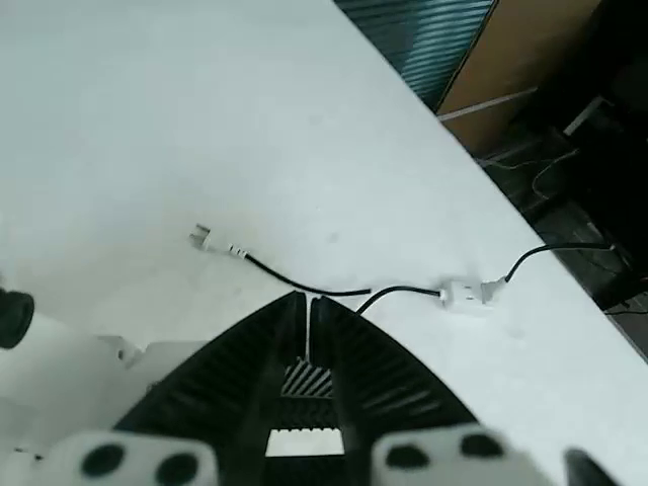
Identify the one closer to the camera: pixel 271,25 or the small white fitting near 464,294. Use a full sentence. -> Out of pixel 271,25 and the small white fitting near 464,294, closest to the camera is the small white fitting near 464,294.
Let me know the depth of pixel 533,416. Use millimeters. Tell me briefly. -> Measured from the camera, pixel 533,416 is 426 mm away.
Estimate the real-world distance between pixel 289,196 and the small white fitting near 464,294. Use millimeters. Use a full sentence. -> The actual distance between pixel 289,196 and the small white fitting near 464,294 is close to 206 mm.
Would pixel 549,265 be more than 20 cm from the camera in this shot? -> yes
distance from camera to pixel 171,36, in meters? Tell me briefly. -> The range from the camera to pixel 171,36 is 0.589 m.
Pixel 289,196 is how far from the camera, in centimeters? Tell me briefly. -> The camera sees pixel 289,196 at a depth of 49.9 cm.
